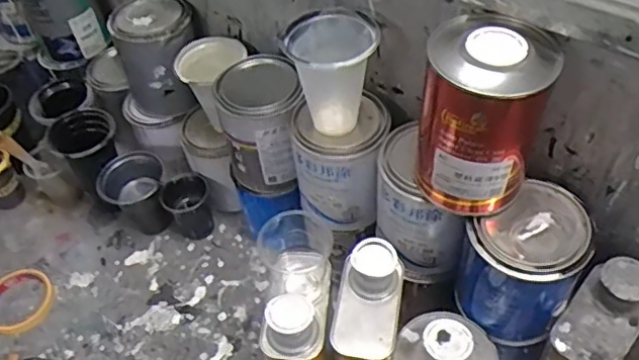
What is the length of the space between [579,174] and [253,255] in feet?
1.492

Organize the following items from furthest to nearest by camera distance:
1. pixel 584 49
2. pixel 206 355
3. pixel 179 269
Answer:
pixel 179 269, pixel 206 355, pixel 584 49

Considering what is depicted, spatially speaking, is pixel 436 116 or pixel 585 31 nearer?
pixel 585 31

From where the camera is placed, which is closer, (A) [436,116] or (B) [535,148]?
(A) [436,116]

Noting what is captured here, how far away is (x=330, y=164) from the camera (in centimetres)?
61.9

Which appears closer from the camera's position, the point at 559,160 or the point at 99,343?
the point at 559,160

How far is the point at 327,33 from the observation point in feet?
1.916

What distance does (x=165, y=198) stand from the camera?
83.8 centimetres

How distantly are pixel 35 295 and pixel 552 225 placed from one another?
2.293 ft

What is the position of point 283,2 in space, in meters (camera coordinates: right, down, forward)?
(-0.041, -0.202, 0.675)

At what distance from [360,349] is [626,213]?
279 mm

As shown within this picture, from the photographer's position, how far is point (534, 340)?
0.594 m

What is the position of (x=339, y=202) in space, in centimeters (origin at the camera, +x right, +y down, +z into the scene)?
(2.2, 2.5, 65.8)

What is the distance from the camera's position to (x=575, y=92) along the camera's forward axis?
496 mm

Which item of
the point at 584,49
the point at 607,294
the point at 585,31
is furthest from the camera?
the point at 607,294

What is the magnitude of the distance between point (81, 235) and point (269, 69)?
41.1cm

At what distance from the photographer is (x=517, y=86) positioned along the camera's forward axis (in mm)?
430

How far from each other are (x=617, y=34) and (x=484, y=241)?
196 millimetres

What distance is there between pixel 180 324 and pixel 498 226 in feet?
1.518

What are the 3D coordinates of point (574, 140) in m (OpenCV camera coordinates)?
(0.229, -0.036, 0.532)

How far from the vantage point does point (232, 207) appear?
2.919ft

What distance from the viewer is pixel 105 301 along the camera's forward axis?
82.6 cm

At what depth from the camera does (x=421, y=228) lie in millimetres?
601
